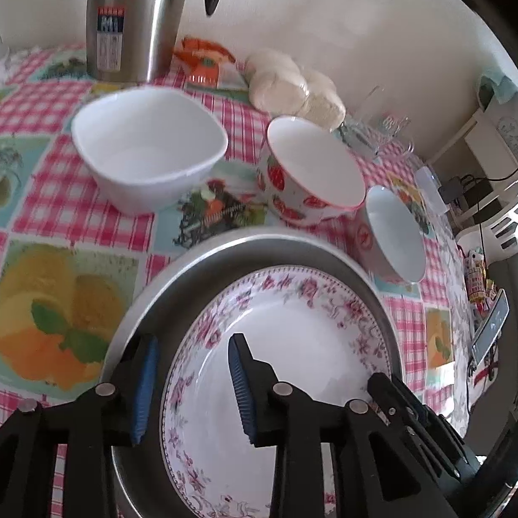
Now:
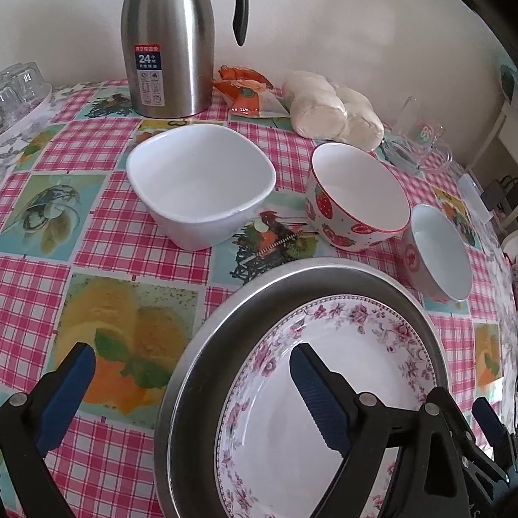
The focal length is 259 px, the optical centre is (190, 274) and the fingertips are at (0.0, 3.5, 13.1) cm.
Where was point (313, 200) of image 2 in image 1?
[265, 171]
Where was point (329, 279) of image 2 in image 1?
[277, 250]
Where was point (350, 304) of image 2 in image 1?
[299, 276]
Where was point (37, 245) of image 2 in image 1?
out of view
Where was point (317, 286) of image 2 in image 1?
[264, 256]
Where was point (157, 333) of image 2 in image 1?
[95, 303]
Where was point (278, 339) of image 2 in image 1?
[223, 309]
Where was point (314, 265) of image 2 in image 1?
[261, 233]
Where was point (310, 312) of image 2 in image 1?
[257, 282]
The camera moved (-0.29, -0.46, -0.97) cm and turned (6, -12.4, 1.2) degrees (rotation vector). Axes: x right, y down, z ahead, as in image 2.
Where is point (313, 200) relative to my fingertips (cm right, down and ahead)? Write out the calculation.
Match in image 1: (265, 171)
Lens distortion: too large to triangulate
Estimated depth ≈ 20.2 cm
Right of the camera ≈ 10.8 cm
Down from the camera ≈ -6.5 cm
From the fingertips = (right, down, depth) − fingertips = (10.8, -6.5, 20.2) − (0.0, 3.5, 13.1) = (10.8, -10.0, 7.1) cm
Would the fingertips close on that exact spot? no
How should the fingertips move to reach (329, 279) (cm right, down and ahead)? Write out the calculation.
Match in image 1: (277, 250)
Lens distortion: too large to triangulate
Estimated depth ≈ 15.2 cm
Right of the camera ≈ 9.0 cm
Down from the camera ≈ 0.3 cm
From the fingertips = (right, down, depth) − fingertips = (9.0, 0.3, 15.2) − (0.0, 3.5, 13.1) = (9.0, -3.2, 2.1) cm
Would the fingertips close on that exact spot? no
